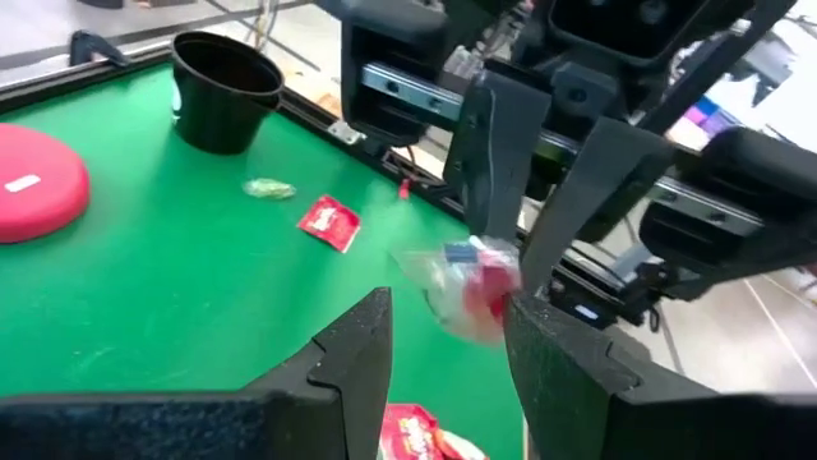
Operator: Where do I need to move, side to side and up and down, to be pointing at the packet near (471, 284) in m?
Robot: 0.007 right, 0.001 up
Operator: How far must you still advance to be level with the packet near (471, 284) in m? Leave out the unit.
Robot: 0.010
